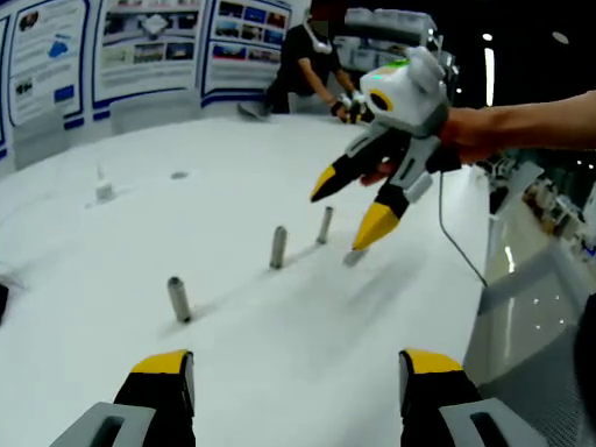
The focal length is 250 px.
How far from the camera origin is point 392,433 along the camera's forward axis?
147 millimetres

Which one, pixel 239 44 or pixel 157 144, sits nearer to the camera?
pixel 157 144

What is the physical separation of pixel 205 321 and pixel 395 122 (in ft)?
0.92

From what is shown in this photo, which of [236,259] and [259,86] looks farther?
[259,86]

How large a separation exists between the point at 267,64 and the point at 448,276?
2693 mm

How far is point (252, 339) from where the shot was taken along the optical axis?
218 mm

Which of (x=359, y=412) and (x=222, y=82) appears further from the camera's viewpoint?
(x=222, y=82)

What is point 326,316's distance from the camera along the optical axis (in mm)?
257

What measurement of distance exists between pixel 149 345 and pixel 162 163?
482 millimetres

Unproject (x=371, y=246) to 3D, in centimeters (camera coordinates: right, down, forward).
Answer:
(11.8, 3.5, 38.1)

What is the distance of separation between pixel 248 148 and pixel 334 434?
70.5cm

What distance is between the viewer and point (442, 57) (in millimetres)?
2309

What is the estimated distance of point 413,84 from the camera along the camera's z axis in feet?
0.57

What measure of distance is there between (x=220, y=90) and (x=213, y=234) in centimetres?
226.1

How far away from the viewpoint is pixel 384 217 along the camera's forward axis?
8.11 inches

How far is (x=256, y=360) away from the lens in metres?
0.20

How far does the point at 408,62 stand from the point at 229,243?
0.31 m

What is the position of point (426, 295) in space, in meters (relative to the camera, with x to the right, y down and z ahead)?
(0.182, 0.098, 0.305)

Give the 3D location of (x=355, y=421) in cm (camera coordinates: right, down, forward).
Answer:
(5.1, 17.0, 15.8)

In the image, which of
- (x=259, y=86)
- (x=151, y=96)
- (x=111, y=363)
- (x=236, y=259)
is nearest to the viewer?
(x=111, y=363)

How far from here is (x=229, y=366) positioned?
19.0cm

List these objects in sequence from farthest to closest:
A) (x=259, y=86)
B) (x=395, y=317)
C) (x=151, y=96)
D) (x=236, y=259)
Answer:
1. (x=259, y=86)
2. (x=151, y=96)
3. (x=236, y=259)
4. (x=395, y=317)

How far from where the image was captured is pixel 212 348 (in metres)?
0.20
